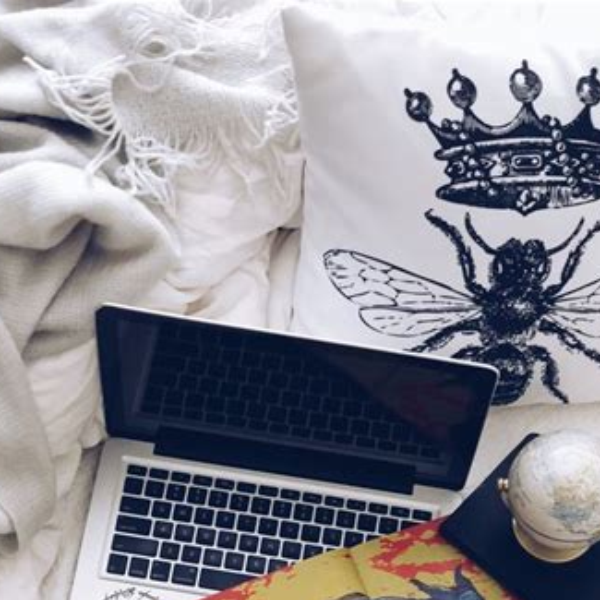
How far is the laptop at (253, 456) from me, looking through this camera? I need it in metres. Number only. 1.449
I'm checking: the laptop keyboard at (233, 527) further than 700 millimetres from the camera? yep
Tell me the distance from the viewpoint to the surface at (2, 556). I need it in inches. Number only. 55.7
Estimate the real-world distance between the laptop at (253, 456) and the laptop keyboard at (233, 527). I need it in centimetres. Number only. 6.1
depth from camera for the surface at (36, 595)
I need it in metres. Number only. 1.415
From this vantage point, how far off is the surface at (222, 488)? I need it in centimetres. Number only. 145.3
